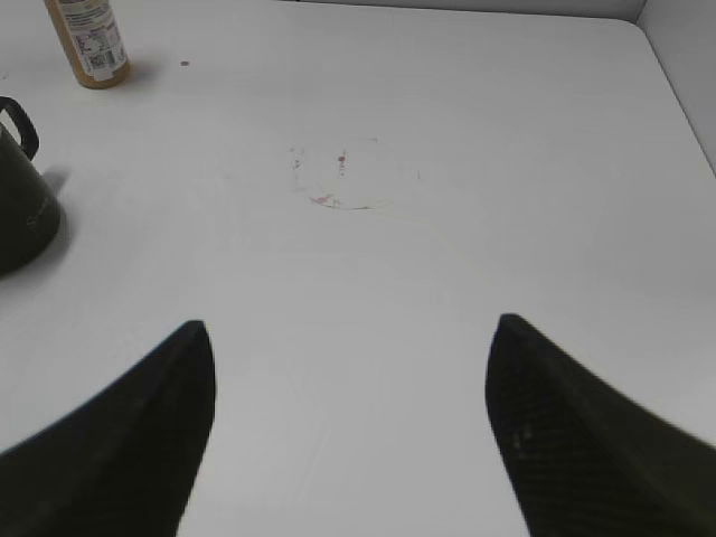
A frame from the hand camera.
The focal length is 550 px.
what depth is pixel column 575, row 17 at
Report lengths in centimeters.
62.9
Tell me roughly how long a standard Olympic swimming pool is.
A standard Olympic swimming pool is 50 metres long.
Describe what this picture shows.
A mostly bare white tabletop with some reddish smudges on it is seen from above, with a dark mug and part of a brown container with a printed label at the left, and two dark gripper fingers at the bottom.
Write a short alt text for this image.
Two dark gripper fingers over a white table with reddish marks and a dark mug at the edge.
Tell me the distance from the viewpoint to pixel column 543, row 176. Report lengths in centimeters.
46.1
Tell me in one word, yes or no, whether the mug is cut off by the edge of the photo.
Yes
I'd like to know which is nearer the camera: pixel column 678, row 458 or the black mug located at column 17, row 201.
pixel column 678, row 458
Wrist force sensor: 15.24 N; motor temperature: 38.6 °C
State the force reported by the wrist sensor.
The wrist sensor reports a force of 15.24 N.
